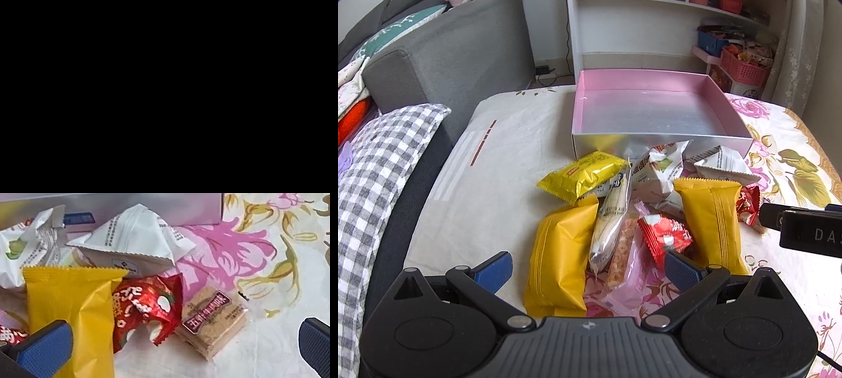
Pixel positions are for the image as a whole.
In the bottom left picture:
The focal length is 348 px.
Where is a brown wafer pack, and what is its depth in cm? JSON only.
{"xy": [213, 322], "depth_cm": 22.2}
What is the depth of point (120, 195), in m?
0.27
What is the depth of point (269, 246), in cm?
28.7
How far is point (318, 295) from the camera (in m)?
0.25
